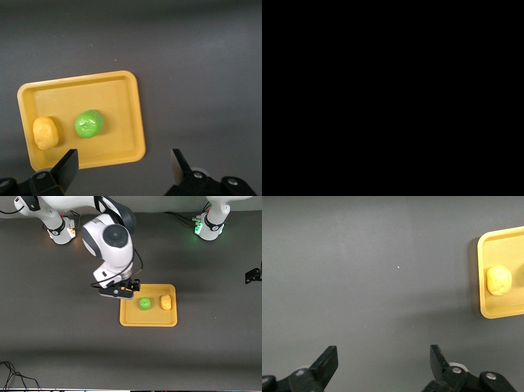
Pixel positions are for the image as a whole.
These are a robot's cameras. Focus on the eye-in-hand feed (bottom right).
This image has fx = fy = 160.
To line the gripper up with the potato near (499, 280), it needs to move 308 mm to the right.
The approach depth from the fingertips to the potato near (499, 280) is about 291 mm.
